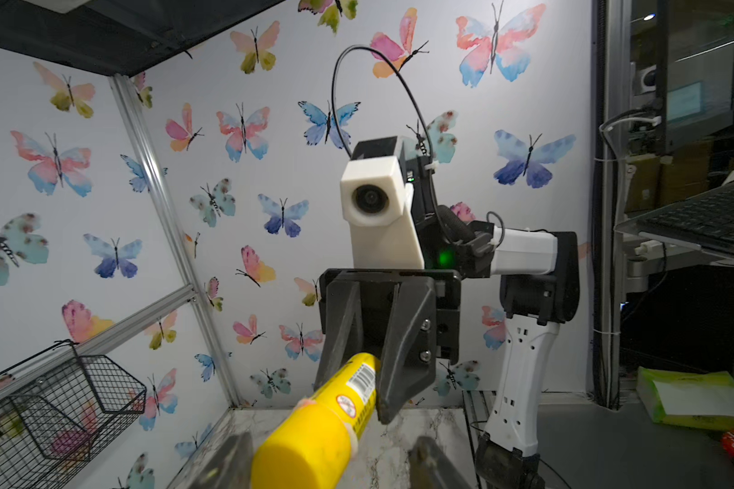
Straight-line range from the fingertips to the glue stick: 1.3 cm.
